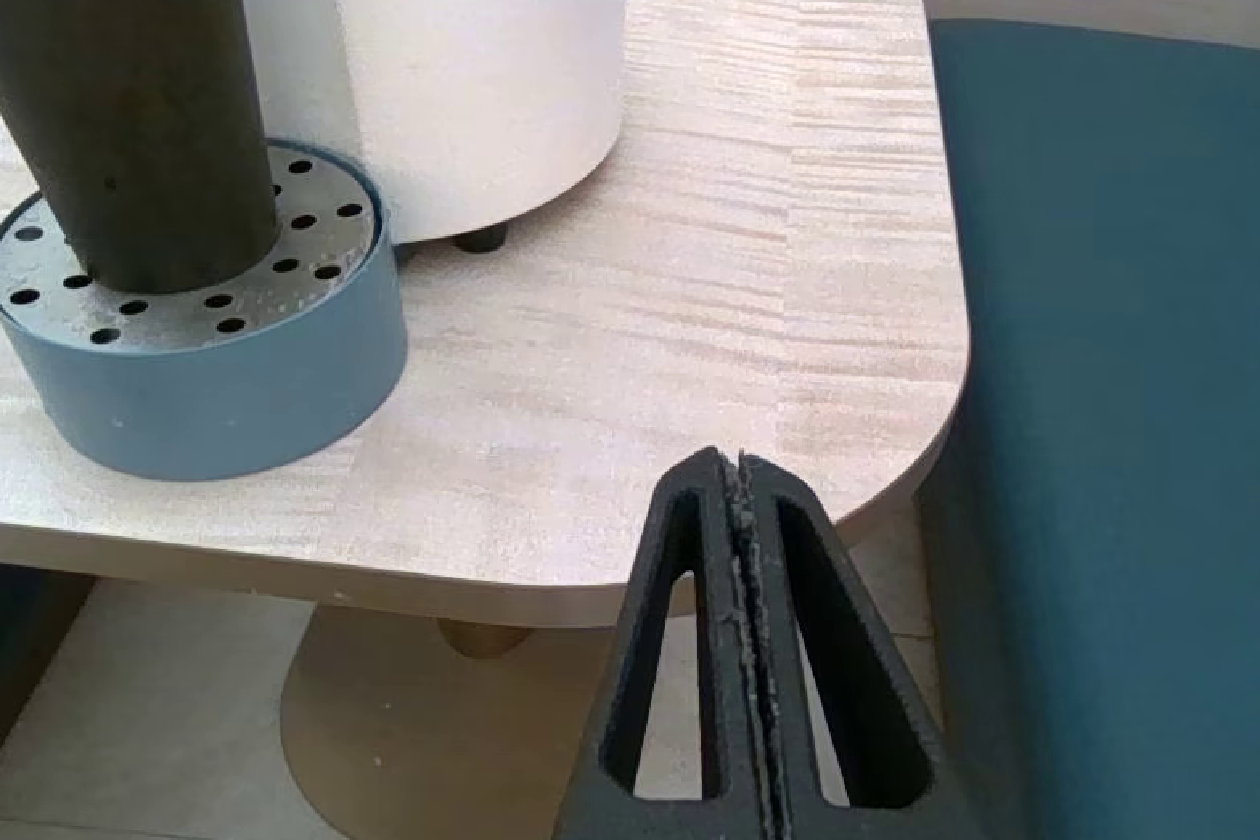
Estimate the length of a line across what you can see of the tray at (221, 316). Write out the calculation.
Actual size ≈ 11.2 cm
Edge pixels: (22, 363), (396, 276)
Apparent size = sqrt((396 - 22)^2 + (363 - 276)^2) = 384 px
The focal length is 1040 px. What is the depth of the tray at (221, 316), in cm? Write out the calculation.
Depth = focal length * actual size / apparent size = 1040 * 11.2 / 384 = 30.3 cm
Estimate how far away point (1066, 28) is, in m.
1.276
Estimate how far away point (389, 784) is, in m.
1.060
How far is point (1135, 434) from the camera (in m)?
0.799
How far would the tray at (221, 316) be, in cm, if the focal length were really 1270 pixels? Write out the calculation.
Depth = focal length * actual size / apparent size = 1270 * 11.2 / 384 = 37.0 cm
